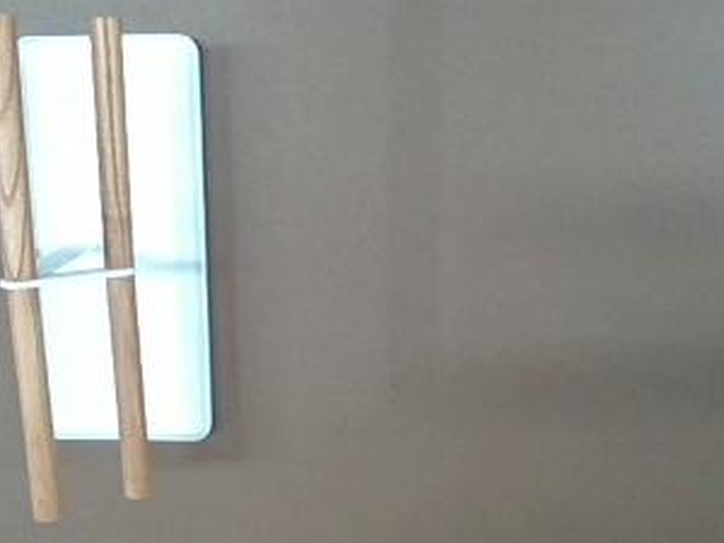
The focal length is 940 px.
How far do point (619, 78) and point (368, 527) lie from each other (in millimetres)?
308

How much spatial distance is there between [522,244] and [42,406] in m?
0.284

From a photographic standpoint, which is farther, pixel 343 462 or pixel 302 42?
pixel 343 462

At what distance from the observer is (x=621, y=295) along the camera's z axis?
22.05 inches

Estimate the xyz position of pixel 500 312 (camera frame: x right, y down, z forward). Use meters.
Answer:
(0.083, 0.025, 0.562)

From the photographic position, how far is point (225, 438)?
1.890ft

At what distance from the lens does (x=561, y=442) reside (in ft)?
1.883

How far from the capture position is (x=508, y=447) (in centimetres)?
57.5

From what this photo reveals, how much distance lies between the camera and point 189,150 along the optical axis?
1.783 ft

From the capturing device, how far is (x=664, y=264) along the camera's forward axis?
557 millimetres

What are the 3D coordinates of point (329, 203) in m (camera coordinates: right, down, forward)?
(-0.019, -0.039, 0.554)

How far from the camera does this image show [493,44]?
21.25 inches

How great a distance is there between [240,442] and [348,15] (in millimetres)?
262

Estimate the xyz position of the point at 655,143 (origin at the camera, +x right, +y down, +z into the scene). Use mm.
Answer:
(167, -72, 547)

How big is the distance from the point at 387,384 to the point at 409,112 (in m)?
0.162

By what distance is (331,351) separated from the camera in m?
0.567

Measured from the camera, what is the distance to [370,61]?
1.778ft

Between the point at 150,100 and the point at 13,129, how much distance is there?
0.416 feet

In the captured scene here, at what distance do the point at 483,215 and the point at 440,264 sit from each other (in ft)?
0.124
